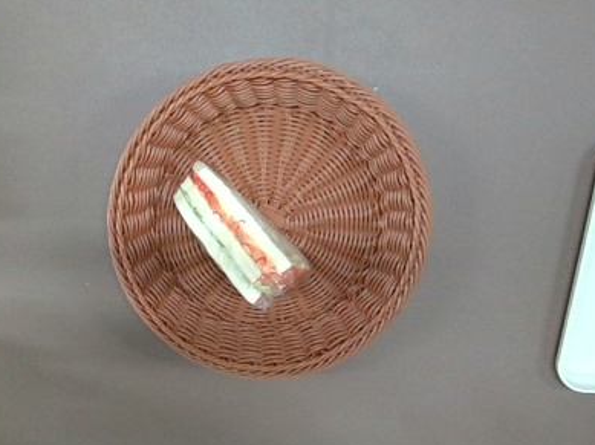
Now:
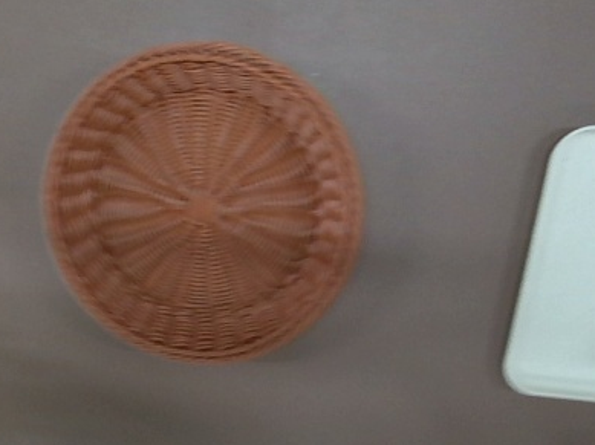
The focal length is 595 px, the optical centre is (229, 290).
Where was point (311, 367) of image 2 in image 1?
[369, 376]
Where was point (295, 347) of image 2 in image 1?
[354, 357]
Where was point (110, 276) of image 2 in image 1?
[172, 293]
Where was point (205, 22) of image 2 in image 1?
[266, 37]
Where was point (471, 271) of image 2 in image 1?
[525, 276]
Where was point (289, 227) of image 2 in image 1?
[352, 238]
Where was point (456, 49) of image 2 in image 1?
[512, 62]
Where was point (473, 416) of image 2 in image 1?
[526, 416]
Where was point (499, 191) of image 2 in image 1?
[552, 198]
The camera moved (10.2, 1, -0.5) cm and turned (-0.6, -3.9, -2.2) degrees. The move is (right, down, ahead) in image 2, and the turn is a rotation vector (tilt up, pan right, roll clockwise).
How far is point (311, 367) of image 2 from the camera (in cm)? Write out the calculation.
In image 1: (369, 376)
Lens distortion: small
Without the rotation = (369, 376) rotated by (0.6, 3.9, 2.2) degrees = (409, 377)
Shift in x = 409 - 311 = 98 px
Pixels from centre = 409 - 229 = 180 px
Depth = (focal length * move right - pixels from centre * move ahead) / shift = (595 * 10.2 - 180 * (-0.5)) / 98 = (6069 - (-90)) / 98 = 6159 / 98 = 62.8 cm
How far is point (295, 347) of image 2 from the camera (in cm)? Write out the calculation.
In image 1: (354, 357)
Lens distortion: small
Without the rotation = (354, 357) rotated by (0.6, 3.9, 2.2) degrees = (394, 357)
Shift in x = 394 - 295 = 99 px
Pixels from centre = 394 - 229 = 165 px
Depth = (focal length * move right - pixels from centre * move ahead) / shift = (595 * 10.2 - 165 * (-0.5)) / 99 = (6069 - (-82.5)) / 99 = 6151.5 / 99 = 62.1 cm
